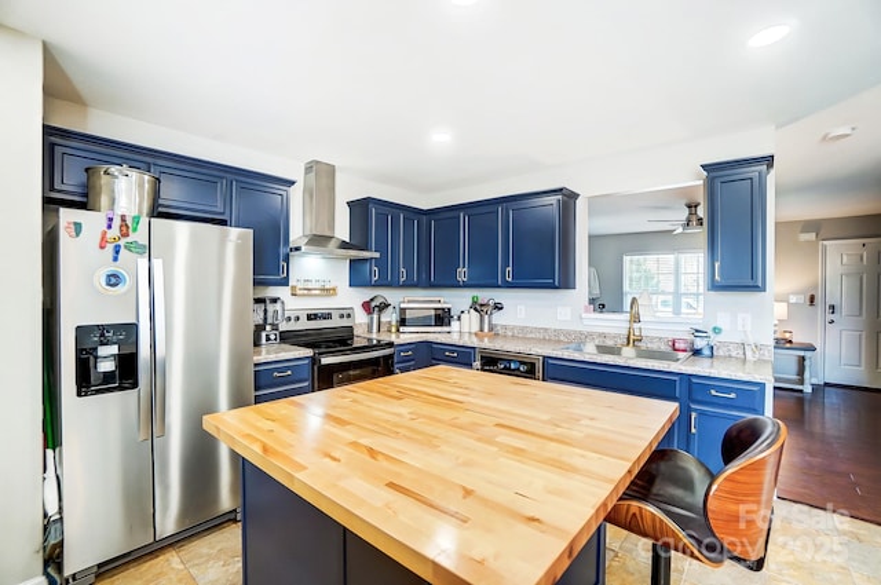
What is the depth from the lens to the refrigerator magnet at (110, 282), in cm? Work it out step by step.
Edges: (94, 280), (130, 280)
Real size across the line of sight ≈ 18.0 cm
Apparent size = 130 - 94 = 36 px
Focal length ≈ 400 px
Depth = focal length × real size / apparent size = 400 × 18.0 / 36 = 200.0 cm
